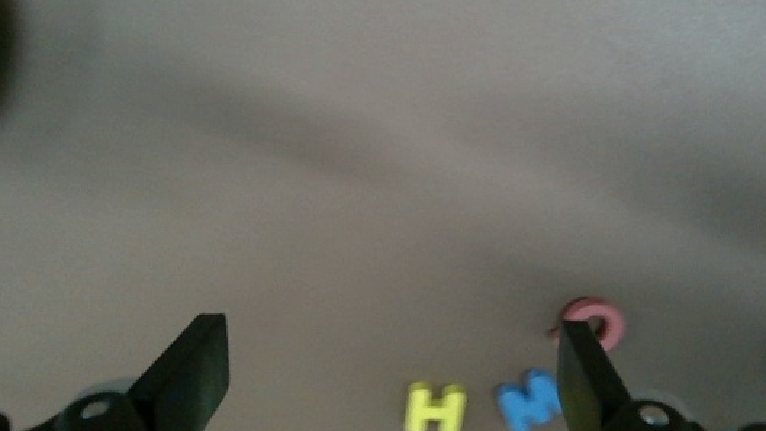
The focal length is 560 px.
fingertips to the yellow letter located at x=446, y=411 - 0.197 m.
